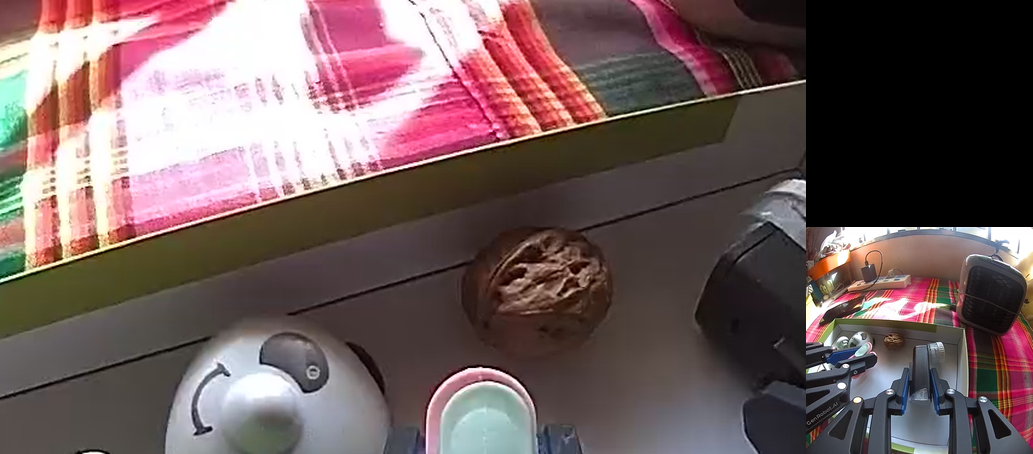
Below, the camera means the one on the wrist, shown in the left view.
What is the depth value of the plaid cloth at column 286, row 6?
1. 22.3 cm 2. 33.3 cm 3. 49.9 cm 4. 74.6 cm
1
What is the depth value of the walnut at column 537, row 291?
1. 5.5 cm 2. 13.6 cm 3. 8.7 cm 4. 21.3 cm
2
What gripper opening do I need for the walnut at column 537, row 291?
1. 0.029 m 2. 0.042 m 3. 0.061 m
1
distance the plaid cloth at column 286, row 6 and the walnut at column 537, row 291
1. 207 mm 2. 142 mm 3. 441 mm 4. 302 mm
2
